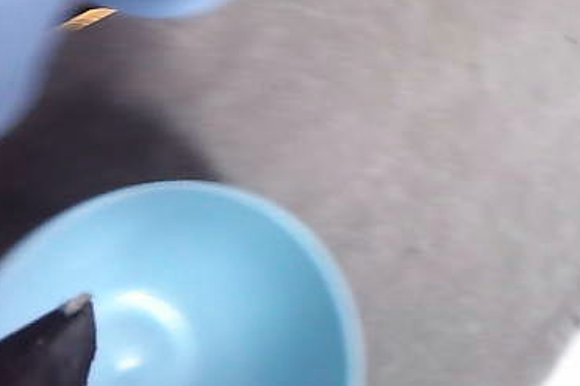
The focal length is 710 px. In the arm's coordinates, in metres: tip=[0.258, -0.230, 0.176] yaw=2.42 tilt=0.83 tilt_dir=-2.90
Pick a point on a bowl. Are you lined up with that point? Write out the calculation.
Bowl: pixel (204, 369)
Spot straight below the gripper: (137, 339)
Offset right in the picture ≈ 0.024 m
Offset up in the picture ≈ -0.011 m
Picture right, in the arm's axes = (cos(yaw), sin(yaw)) = (cos(2.42), sin(2.42)) = (-0.751, 0.661)
Picture up, in the arm's axes = (-sin(yaw), cos(yaw)) = (-0.661, -0.751)
Move = offset right × picture right + offset up × picture up = 0.024 × (-0.751, 0.661) + (-0.011) × (-0.661, -0.751) = (-0.011, 0.024) m
New position = tip + move = (0.258, -0.230) + (-0.011, 0.024) = (0.247, -0.206) m
Distance to move = √((-0.011)² + 0.024²) = 0.026 m
Lined up (within 0.02 m)? 0.026 ≥ 0.02, so no
